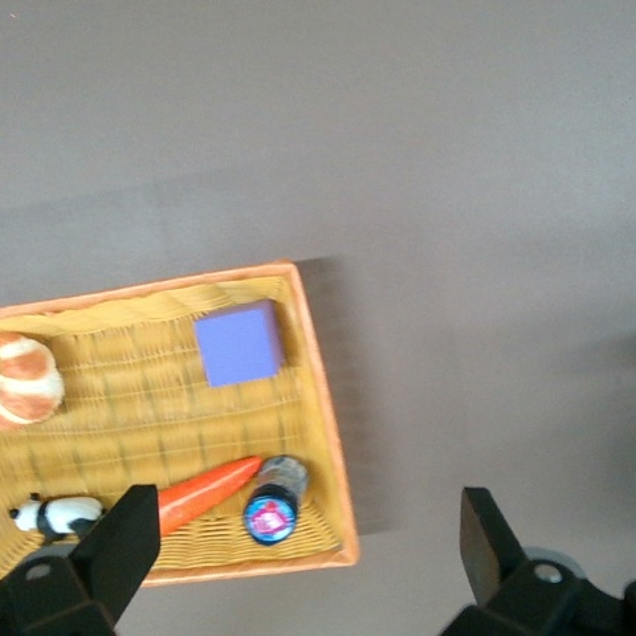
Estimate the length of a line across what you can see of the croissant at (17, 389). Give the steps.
Actual size ≈ 9.2 cm
Edge pixels: (0, 430), (37, 342)
Size in pixels = sqrt((37 - 0)^2 + (430 - 342)^2) = 95 px
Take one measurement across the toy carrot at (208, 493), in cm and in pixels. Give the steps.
Actual size ≈ 3.3 cm
Edge pixels: (198, 476), (215, 505)
Size in pixels = sqrt((215 - 198)^2 + (505 - 476)^2) = 34 px
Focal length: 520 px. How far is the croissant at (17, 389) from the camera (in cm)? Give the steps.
Depth = focal length * actual size / size in pixels = 520 * 9.2 / 95 = 50.4 cm
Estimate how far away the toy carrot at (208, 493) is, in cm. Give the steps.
Depth = focal length * actual size / size in pixels = 520 * 3.3 / 34 = 50.5 cm
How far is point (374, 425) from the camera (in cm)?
51.7
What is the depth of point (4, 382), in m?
0.476
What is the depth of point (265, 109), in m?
0.477
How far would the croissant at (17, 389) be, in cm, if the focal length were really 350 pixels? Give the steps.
Depth = focal length * actual size / size in pixels = 350 * 9.2 / 95 = 33.9 cm
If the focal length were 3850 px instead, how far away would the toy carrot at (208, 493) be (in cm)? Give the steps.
Depth = focal length * actual size / size in pixels = 3850 * 3.3 / 34 = 373.7 cm
